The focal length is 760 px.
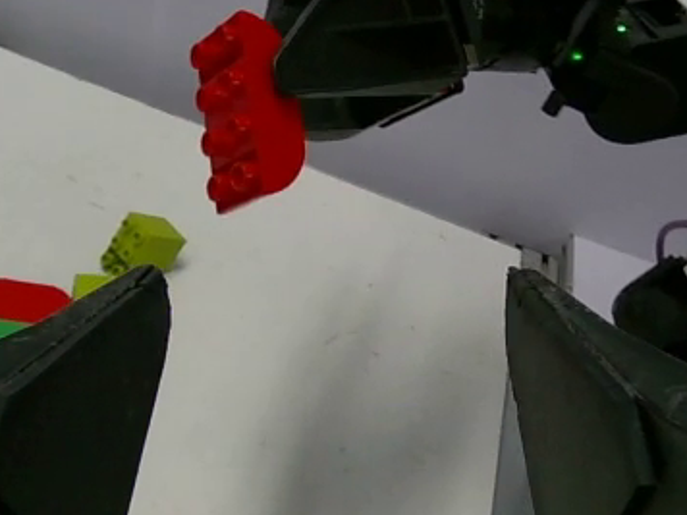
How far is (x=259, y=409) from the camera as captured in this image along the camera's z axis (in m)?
0.523

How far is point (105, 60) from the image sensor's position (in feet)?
2.798

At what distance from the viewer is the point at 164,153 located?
73.5 cm

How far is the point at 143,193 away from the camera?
0.674 m

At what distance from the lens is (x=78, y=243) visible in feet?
1.967

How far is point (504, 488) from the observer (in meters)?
0.531

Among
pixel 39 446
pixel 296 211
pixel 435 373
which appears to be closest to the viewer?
pixel 39 446

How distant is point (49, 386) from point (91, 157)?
0.641 meters

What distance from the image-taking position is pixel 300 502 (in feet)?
1.562

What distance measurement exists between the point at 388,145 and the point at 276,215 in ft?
0.599

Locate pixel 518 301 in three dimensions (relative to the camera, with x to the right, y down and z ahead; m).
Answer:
(0.031, 0.008, 0.134)

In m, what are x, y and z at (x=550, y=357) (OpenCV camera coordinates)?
(0.031, 0.015, 0.113)

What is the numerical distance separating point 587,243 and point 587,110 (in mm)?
466

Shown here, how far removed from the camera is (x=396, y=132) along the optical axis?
816mm

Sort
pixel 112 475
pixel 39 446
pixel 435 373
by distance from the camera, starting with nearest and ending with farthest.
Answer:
pixel 39 446, pixel 112 475, pixel 435 373

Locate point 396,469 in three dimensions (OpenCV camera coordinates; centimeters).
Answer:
(3.6, 14.1, 51.6)

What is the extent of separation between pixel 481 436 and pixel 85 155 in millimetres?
427

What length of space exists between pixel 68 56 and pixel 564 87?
0.667 metres

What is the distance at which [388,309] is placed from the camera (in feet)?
2.118

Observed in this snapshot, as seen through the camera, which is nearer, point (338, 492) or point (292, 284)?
point (338, 492)

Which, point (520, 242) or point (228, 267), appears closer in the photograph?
point (228, 267)

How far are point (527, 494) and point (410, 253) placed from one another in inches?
10.18
